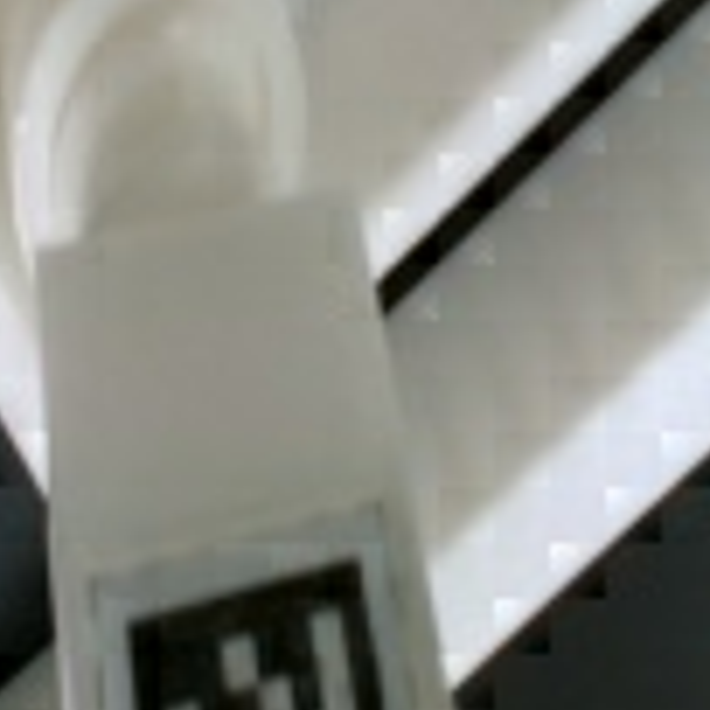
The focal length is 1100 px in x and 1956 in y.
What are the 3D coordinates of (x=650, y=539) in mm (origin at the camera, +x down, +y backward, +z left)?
(23, -245, -64)

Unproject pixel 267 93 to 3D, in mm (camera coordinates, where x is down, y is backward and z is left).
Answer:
(-16, -120, 9)

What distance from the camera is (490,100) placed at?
13.6 centimetres

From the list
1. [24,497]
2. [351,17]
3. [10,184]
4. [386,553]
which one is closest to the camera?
[386,553]

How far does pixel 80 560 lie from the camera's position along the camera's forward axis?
90mm

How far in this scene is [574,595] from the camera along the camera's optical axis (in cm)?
24.2

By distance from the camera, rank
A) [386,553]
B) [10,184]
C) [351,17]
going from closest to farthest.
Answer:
[386,553] < [10,184] < [351,17]

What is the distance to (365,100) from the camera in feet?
0.473

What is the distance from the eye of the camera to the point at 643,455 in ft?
0.577

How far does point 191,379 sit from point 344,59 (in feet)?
0.193

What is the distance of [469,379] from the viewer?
0.580 feet

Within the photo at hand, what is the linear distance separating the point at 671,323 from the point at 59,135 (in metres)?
0.097

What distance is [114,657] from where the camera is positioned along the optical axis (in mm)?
89

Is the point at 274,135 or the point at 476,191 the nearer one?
the point at 274,135

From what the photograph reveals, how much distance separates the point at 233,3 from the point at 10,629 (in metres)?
0.095

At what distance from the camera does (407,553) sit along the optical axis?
0.097m

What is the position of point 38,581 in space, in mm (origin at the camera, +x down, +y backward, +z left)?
(21, -182, 53)

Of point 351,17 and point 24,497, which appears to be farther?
point 24,497

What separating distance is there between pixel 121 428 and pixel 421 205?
0.053 meters

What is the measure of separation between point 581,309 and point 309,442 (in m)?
0.087

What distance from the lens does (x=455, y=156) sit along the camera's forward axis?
13.7 centimetres

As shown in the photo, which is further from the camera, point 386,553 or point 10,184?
point 10,184
